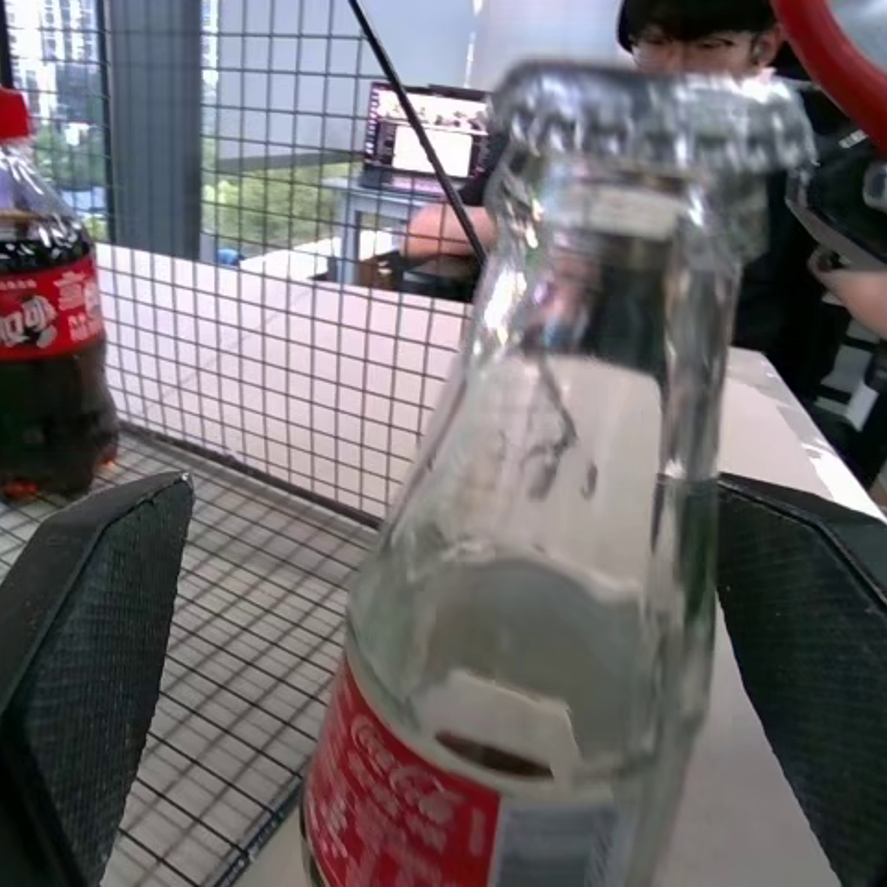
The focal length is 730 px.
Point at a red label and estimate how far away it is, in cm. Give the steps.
Location: (30, 315)
Edge pixels: (12, 275), (17, 358)
Span in the image = √((17 − 12)² + (358 − 275)²) = 83 px
True span ≈ 3.1 cm
Distance = focal length × true span / span in the image = 730 × 3.1 / 83 = 27.3 cm
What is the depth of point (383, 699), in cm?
9.3
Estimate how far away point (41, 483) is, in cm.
30.1
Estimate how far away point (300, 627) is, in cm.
24.6
